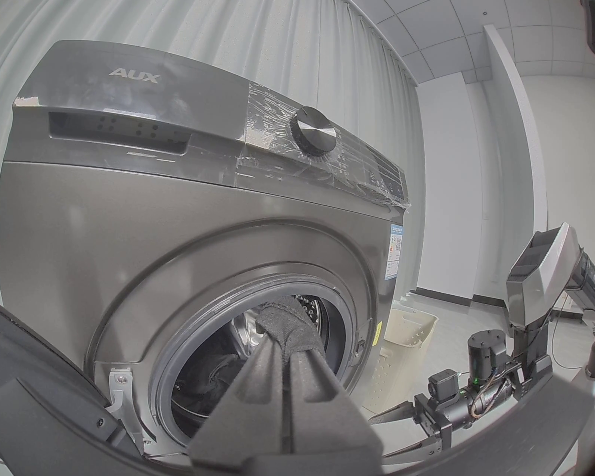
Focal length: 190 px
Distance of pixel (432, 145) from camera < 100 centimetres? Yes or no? no
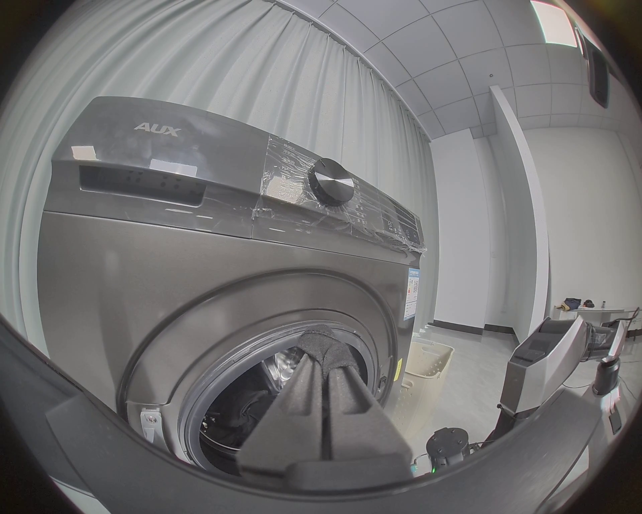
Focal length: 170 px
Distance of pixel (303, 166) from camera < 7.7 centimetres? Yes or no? no
